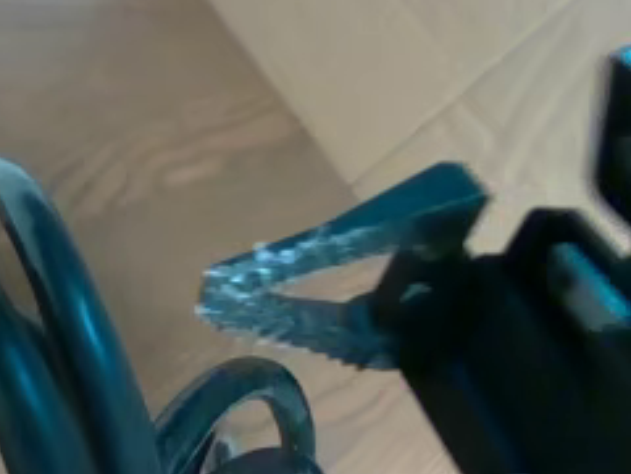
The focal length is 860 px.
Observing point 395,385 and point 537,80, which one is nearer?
point 395,385

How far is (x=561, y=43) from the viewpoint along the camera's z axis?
898 millimetres

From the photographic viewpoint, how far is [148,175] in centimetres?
76.9

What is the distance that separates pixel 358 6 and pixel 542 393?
31.25 inches

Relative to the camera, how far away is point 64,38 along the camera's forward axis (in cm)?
79.8

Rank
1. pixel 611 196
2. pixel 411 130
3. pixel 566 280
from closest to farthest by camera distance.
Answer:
pixel 611 196 < pixel 566 280 < pixel 411 130

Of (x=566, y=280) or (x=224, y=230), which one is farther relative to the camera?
(x=224, y=230)

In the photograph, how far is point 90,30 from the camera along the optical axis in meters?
0.838

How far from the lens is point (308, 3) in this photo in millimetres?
997

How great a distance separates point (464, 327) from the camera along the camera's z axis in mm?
262

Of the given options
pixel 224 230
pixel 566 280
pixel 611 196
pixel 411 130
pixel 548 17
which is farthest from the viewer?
pixel 411 130

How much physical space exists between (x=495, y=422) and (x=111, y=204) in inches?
20.52

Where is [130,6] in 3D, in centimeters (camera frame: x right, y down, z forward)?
(-20.1, -24.9, 91.2)

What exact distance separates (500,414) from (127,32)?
28.62 inches

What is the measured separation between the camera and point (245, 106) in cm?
96.2

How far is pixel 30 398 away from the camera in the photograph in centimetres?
7.1

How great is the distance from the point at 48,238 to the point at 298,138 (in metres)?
0.922

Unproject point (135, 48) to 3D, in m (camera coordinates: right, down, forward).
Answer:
(-0.188, -0.195, 0.876)

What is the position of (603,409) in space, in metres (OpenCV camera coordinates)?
(0.065, 0.040, 0.215)

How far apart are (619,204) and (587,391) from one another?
0.147 feet

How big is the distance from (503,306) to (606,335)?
0.113ft

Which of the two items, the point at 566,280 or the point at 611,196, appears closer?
the point at 611,196

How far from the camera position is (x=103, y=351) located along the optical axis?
0.255ft
